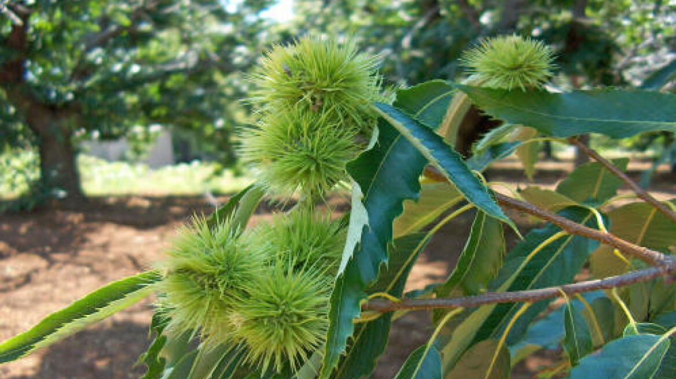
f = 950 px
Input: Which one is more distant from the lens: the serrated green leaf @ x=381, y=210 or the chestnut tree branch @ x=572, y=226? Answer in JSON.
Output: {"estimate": "chestnut tree branch"}
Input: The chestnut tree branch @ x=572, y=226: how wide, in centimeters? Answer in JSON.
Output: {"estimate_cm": 0.6}
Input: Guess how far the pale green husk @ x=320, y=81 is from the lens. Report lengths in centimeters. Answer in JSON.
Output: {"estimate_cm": 46.8}
